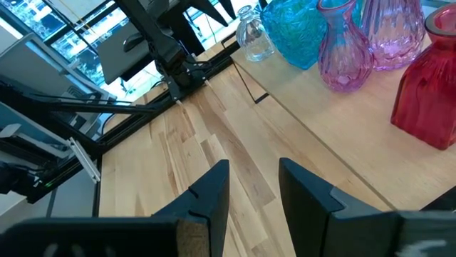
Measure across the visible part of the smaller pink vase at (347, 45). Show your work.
True size ≈ 5.0 cm
Edges: (320, 46), (368, 45)
Apparent size = √((368 - 320)² + (46 - 45)²) = 48 px
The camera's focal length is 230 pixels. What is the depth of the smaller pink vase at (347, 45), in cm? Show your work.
Depth = focal length · true size / apparent size = 230 · 5.0 / 48 = 24.0 cm
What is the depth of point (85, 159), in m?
0.676
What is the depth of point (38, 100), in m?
0.587
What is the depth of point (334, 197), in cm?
6.8
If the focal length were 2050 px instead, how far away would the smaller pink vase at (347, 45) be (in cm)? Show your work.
Depth = focal length · true size / apparent size = 2050 · 5.0 / 48 = 213.5 cm
